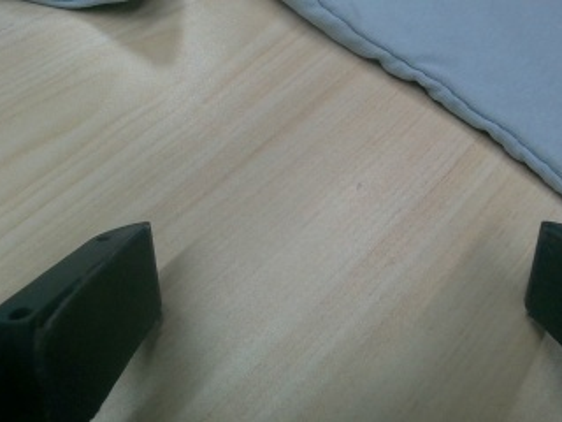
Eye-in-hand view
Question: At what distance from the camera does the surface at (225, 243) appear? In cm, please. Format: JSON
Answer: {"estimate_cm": 10.6}

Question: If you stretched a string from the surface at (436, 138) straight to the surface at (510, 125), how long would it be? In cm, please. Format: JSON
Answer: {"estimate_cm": 2.4}

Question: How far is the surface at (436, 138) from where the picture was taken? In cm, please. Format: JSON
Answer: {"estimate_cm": 11.8}

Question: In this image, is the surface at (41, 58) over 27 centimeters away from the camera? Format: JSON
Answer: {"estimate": false}

